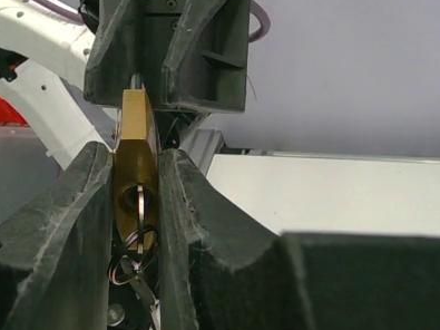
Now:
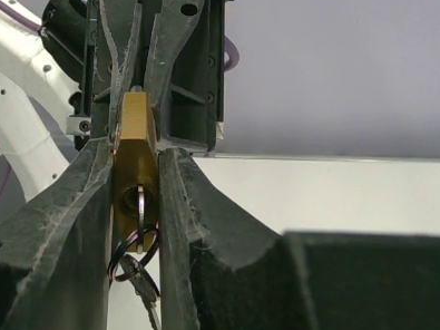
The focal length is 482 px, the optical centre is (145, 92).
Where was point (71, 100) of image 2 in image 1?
hidden
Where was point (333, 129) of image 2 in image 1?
[403, 128]
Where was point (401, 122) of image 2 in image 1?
out of view
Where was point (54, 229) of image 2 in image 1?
on the gripper
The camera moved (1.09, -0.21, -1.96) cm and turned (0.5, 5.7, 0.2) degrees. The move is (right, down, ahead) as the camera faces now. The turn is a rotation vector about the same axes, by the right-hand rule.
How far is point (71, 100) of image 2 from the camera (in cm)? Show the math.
Match in image 1: hidden, so can't triangulate
Depth by eye: about 38.3 cm
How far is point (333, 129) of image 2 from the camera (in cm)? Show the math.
Match in image 1: (403, 128)
Lens distortion: small
Corrected for the turn = (403, 128) rotated by (-0.5, -5.7, -0.2) degrees = (345, 130)
Shift in x = 345 - 333 = 12 px
Pixels from centre = 345 - 145 = 200 px
Depth = (focal length * move right - pixels from centre * move ahead) / shift = (482 * 1.09 - 200 * (-1.96)) / 12 = (525.38 - (-392)) / 12 = 917.38 / 12 = 76.4 cm
